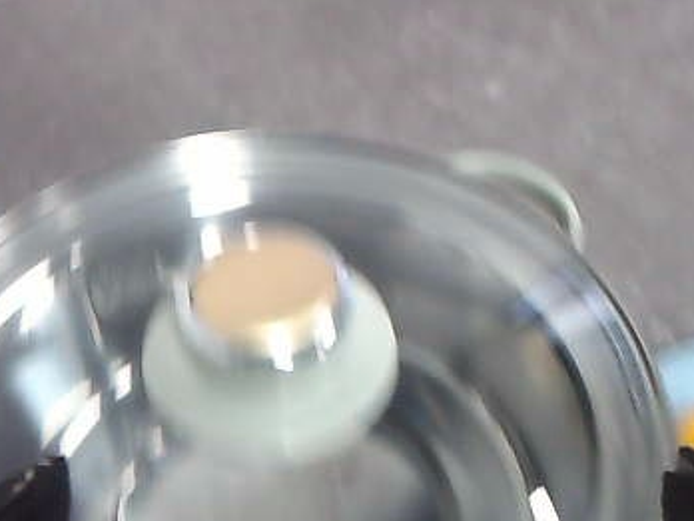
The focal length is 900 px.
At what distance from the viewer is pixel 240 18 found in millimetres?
632

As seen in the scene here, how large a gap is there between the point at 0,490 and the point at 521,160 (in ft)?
1.501

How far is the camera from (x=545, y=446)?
326 millimetres

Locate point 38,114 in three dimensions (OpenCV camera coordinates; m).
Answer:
(-0.188, -0.089, 0.566)

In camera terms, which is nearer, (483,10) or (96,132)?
(96,132)

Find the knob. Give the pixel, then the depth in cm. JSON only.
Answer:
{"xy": [270, 340], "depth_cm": 22.6}

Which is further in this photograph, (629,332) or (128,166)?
(128,166)

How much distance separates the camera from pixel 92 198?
1.092ft

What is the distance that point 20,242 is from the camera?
319 mm

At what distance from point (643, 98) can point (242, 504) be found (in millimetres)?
369

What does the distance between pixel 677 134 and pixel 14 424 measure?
41.8cm

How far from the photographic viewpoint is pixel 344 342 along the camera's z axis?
0.245 m

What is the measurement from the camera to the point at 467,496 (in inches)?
14.16

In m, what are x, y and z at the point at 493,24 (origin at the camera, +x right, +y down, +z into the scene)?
(0.100, -0.161, 0.625)

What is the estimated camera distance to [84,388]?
1.136 ft

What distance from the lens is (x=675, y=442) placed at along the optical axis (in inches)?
10.79

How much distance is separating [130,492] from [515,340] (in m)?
0.163

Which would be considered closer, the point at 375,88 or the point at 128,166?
the point at 128,166
